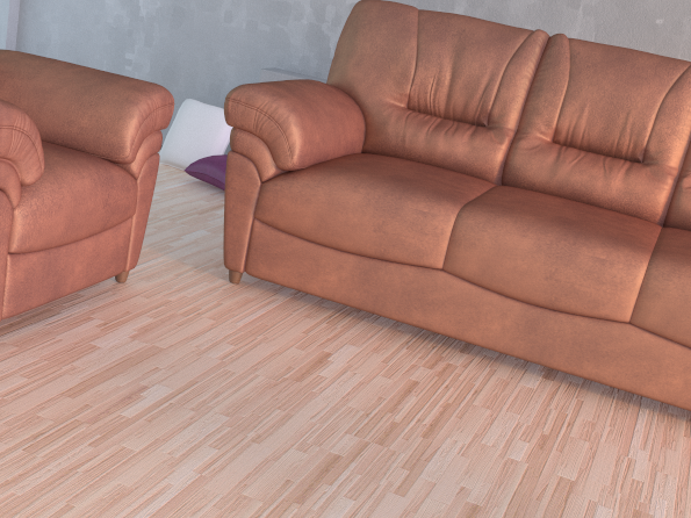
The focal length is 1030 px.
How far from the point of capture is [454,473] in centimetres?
241

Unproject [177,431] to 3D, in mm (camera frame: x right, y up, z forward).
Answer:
(-384, -393, 2313)

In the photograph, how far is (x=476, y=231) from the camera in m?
3.10

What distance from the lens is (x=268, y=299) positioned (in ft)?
11.0

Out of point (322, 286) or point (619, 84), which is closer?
point (322, 286)

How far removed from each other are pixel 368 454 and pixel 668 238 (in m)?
1.38

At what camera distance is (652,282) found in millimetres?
2972

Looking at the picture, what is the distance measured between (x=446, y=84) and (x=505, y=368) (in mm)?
1138

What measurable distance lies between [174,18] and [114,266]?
2.47 m

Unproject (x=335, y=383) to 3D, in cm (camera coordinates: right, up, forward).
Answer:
(-3, -34, 278)

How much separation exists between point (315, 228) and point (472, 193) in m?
0.53

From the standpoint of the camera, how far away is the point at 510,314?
3.12 metres

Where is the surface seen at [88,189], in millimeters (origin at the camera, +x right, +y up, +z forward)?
(-701, 190, 2788)

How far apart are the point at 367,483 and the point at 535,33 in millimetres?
2082

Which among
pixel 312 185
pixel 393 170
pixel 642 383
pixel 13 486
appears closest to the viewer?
pixel 13 486

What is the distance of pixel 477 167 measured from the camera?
3.67 m

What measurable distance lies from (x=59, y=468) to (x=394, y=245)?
1.43 meters

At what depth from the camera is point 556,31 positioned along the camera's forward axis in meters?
4.63

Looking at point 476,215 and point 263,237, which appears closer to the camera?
point 476,215

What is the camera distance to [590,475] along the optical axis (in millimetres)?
2559

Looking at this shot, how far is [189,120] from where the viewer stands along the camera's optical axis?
16.4 feet

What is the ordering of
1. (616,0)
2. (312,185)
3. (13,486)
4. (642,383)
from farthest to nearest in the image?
(616,0)
(312,185)
(642,383)
(13,486)

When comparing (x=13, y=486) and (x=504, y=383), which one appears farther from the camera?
(x=504, y=383)
